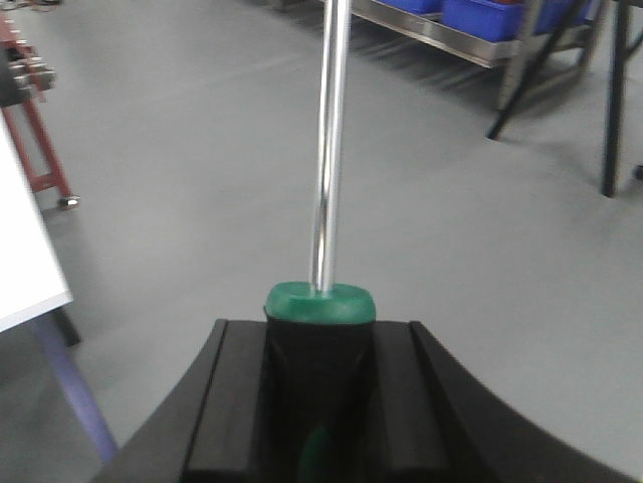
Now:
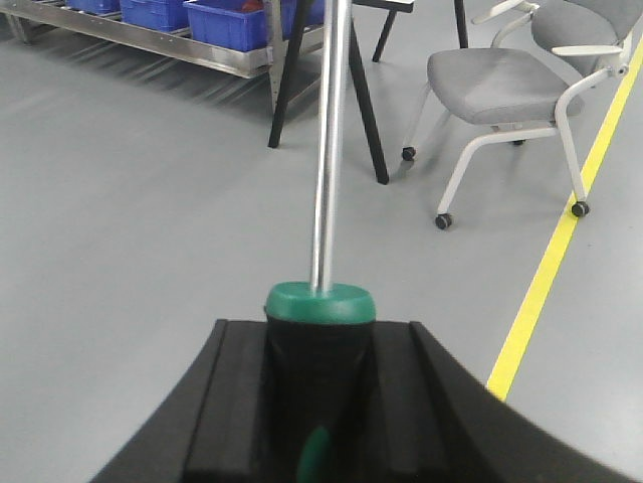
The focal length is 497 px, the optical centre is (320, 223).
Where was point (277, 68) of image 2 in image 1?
[518, 63]
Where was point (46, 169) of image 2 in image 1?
[288, 119]
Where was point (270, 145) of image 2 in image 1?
[490, 136]
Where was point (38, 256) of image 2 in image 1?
[277, 187]
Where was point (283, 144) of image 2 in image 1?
[505, 137]
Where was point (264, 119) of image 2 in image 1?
[487, 110]
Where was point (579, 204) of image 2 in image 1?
out of view
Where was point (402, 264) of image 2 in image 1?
[618, 279]
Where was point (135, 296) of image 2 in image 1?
[352, 239]
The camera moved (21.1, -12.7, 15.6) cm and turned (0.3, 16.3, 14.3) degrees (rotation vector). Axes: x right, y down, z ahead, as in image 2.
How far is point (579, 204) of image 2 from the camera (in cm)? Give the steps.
Match in image 1: out of view, so can't triangulate
Depth by eye ≈ 177.2 cm
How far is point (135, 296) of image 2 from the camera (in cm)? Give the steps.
Match in image 1: (352, 239)
Lens distortion: small
Corrected for the turn = (352, 239) rotated by (-0.3, -16.3, -14.3) degrees = (214, 251)
Shift in x = 214 − 135 = 79 px
Pixels from centre = 214 − 320 = -106 px
Depth = (focal length × move right − pixels from centre × move ahead) / shift = (497 × 21.1 − (-106) × 15.6) / 79 = (10486.7 − (-1653.6)) / 79 = 12140.3 / 79 = 153.7 cm
